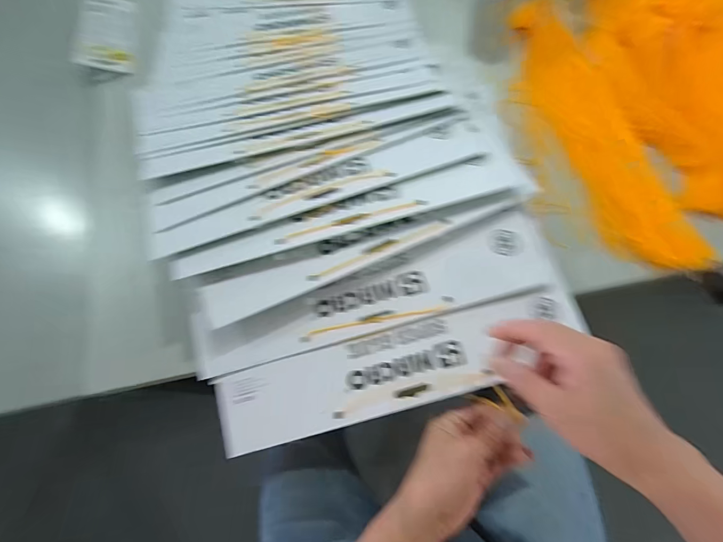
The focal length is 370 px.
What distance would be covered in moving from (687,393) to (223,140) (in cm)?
190.0

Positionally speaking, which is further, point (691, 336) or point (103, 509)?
point (691, 336)

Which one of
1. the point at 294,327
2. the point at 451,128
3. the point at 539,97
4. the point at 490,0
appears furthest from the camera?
the point at 490,0

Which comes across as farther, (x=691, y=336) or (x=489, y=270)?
(x=691, y=336)

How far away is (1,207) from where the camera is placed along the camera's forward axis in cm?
77.6

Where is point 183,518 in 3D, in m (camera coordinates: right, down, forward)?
(-0.667, 0.929, 1.349)

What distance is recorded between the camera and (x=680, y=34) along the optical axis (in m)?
0.475

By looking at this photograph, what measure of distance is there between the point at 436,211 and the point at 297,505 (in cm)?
40.5

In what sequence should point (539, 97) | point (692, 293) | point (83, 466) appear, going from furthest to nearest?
point (692, 293) > point (83, 466) > point (539, 97)

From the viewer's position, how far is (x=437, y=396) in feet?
1.161

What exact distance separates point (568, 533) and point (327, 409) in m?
0.330

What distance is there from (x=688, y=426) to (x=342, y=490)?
1.684 meters

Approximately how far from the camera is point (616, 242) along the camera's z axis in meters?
0.435

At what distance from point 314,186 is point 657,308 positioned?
172.5 centimetres

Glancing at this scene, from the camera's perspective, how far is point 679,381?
149.2 cm

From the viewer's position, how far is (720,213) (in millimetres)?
452

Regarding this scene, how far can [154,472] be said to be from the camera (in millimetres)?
1305

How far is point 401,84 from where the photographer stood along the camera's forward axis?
0.460 m

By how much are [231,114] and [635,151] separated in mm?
499

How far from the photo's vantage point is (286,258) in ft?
1.231

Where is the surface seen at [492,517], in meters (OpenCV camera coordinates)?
(0.158, 0.295, 0.434)

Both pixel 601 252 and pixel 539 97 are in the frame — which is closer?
pixel 601 252

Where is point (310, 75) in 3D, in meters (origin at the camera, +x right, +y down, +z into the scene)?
(-0.067, -0.255, 0.488)
